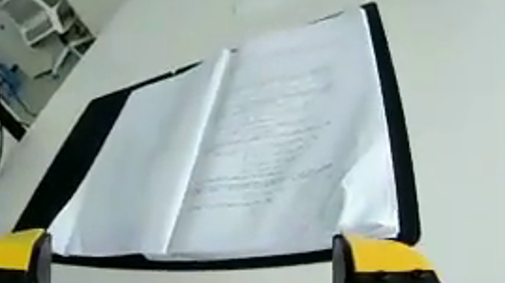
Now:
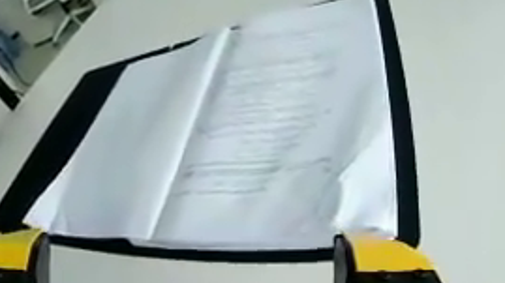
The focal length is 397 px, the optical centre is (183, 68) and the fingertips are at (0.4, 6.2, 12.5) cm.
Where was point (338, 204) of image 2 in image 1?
[342, 207]
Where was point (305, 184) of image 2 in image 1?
[309, 192]
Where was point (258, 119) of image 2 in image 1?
[261, 134]
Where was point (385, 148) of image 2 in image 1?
[383, 153]
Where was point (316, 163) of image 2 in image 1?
[319, 172]
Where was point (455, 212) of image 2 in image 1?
[453, 215]
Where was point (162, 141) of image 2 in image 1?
[171, 161]
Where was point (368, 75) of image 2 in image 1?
[364, 87]
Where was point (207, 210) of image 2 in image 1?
[217, 223]
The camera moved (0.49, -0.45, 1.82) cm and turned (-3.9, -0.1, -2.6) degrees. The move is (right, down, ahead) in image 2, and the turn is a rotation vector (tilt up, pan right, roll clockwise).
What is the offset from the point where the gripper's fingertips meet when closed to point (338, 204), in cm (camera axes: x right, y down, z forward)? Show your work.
Match in image 1: (342, 207)
Lens distortion: too large to triangulate
Depth by eye ≈ 23.3 cm
Right of the camera ≈ 10.1 cm
Down from the camera ≈ 8.8 cm
From the fingertips = (right, down, depth) − fingertips = (10.1, 8.8, 23.3) − (0.4, 6.2, 12.5) = (9.7, 2.6, 10.8) cm
Is that point where the fingertips would close? no
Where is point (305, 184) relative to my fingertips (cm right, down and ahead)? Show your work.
Match in image 1: (309, 192)
Lens distortion: too large to triangulate
Depth by eye ≈ 26.1 cm
Right of the camera ≈ 8.5 cm
Down from the camera ≈ 8.2 cm
From the fingertips = (right, down, depth) − fingertips = (8.5, 8.2, 26.1) − (0.4, 6.2, 12.5) = (8.1, 2.0, 13.6) cm
Is that point where the fingertips would close? no
